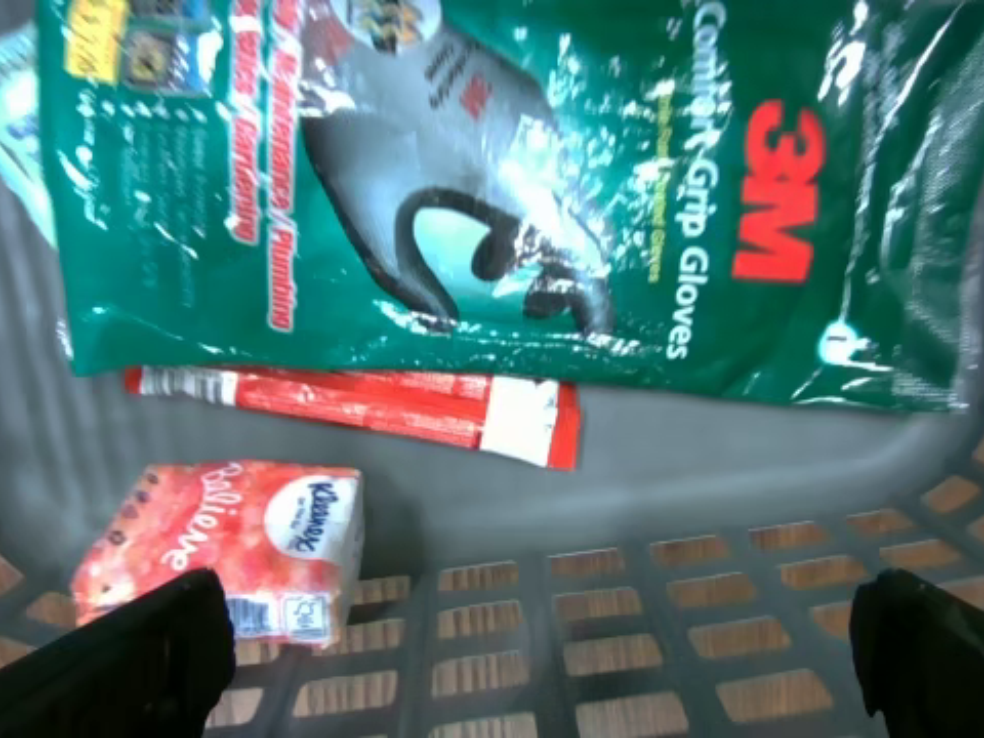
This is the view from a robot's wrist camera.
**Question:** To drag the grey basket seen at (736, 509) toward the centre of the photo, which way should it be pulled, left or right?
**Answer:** left

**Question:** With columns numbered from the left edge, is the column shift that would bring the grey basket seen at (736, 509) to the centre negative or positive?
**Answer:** negative

